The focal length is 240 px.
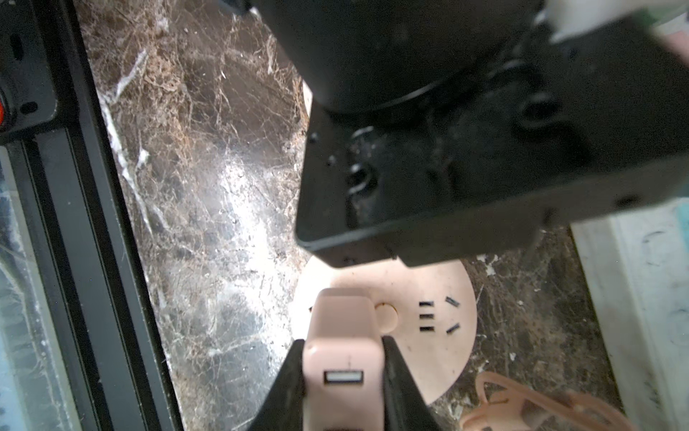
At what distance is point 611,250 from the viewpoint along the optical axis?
5.34 inches

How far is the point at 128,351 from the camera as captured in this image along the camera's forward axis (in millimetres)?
158

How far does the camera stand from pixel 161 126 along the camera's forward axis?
15.8 centimetres

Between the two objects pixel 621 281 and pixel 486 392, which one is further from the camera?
pixel 486 392

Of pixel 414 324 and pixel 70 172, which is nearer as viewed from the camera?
pixel 414 324

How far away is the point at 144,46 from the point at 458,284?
23.9 centimetres

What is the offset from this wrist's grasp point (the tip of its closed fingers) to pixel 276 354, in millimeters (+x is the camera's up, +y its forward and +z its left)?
(-36, 65, 44)

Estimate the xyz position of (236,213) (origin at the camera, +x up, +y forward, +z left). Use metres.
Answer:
(0.000, 0.159, 0.071)

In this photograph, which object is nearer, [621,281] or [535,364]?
[621,281]

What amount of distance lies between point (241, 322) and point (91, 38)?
0.655ft

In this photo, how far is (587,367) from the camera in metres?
0.161

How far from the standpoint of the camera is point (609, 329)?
0.150 metres

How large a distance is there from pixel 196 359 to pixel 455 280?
0.557ft

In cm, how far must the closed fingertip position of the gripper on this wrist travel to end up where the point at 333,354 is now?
2.2

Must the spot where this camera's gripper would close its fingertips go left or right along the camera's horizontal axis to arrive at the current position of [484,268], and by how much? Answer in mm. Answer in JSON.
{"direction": "right", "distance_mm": 94}

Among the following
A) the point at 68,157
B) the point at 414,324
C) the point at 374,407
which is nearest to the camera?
the point at 374,407

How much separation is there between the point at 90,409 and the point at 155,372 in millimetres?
45

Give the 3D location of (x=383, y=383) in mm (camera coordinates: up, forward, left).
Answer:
(-51, 77, -13)

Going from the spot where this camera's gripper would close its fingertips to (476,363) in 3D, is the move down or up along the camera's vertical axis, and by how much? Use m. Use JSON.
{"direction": "down", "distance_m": 0.043}

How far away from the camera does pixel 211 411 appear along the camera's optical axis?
0.524 ft

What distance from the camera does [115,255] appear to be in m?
0.158

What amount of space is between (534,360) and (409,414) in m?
0.155

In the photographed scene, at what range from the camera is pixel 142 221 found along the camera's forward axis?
159 mm

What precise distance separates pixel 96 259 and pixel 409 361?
8.03 inches

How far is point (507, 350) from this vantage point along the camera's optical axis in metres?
0.160

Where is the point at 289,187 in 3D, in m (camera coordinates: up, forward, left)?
(0.016, 0.159, 0.036)

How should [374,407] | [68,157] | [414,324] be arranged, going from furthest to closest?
[68,157], [414,324], [374,407]
